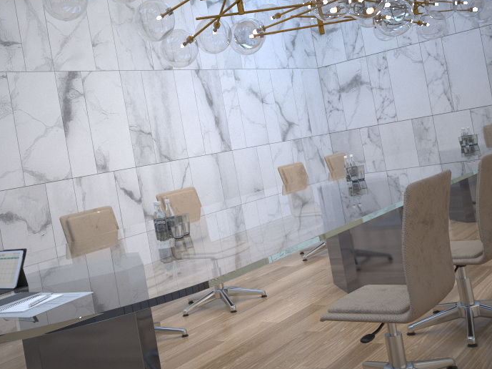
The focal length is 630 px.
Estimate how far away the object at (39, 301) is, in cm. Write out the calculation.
Edges: (29, 306), (51, 295)
Physical span ≈ 8.9 cm
Span in the image = √((51 - 29)² + (306 - 295)²) = 25 px
Distance = focal length · physical span / span in the image = 630 · 8.9 / 25 = 224.3 cm
